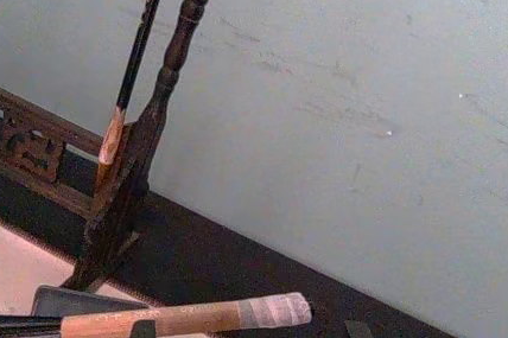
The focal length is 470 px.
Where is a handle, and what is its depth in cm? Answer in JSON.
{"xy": [277, 311], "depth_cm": 21.4}
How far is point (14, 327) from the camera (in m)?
0.212
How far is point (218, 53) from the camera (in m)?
0.429
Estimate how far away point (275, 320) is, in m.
0.214
